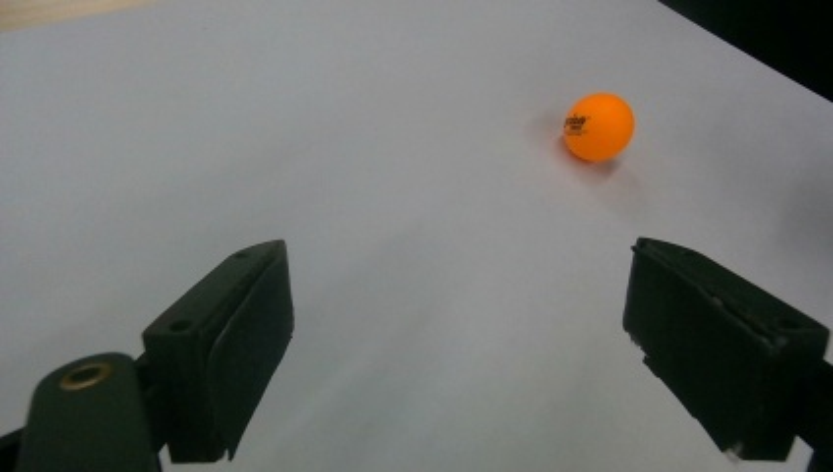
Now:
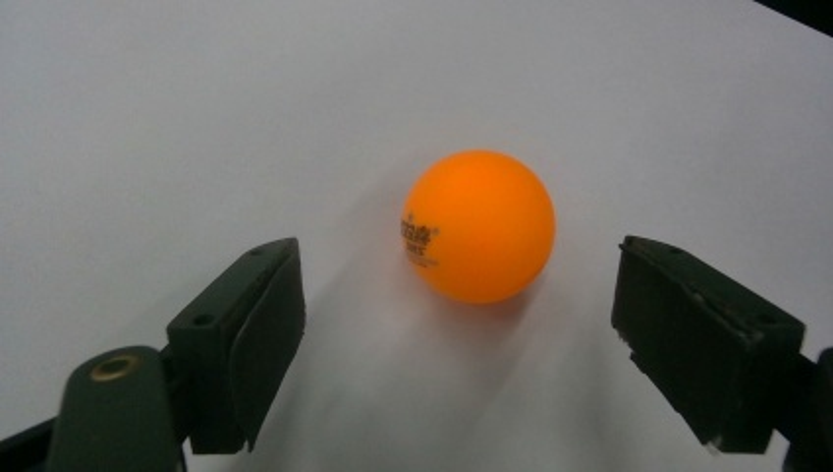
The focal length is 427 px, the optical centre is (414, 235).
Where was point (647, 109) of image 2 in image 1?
[676, 103]
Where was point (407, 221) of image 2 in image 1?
[573, 116]
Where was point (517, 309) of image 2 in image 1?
[608, 173]
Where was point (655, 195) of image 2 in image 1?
[677, 142]
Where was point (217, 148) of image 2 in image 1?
[467, 86]
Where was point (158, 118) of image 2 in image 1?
[438, 69]
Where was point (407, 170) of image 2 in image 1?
[554, 110]
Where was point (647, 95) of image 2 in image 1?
[677, 97]
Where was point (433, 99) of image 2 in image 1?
[563, 81]
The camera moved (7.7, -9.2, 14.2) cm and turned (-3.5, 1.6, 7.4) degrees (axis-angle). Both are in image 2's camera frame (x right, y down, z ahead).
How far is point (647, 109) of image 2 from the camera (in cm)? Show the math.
In image 1: (676, 103)
Lens distortion: small
Corrected for the turn = (676, 103) rotated by (3.5, -1.6, -7.4) degrees = (645, 44)
Shift in y = 44 - 109 = -65 px
Pixels from centre = 44 - 235 = -191 px
Depth = (focal length * move down - pixels from centre * move ahead) / shift = (427 * (-9.2) - (-191) * 14.2) / (-65) = (-3928.4 - (-2712.2)) / (-65) = -1216.2 / (-65) = 18.7 cm
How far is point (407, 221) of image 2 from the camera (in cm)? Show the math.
In image 1: (573, 116)
Lens distortion: small
Corrected for the turn = (573, 116) rotated by (3.5, -1.6, -7.4) degrees = (544, 70)
Shift in y = 70 - 221 = -151 px
Pixels from centre = 70 - 235 = -165 px
Depth = (focal length * move down - pixels from centre * move ahead) / shift = (427 * (-9.2) - (-165) * 14.2) / (-151) = (-3928.4 - (-2343)) / (-151) = -1585.4 / (-151) = 10.5 cm
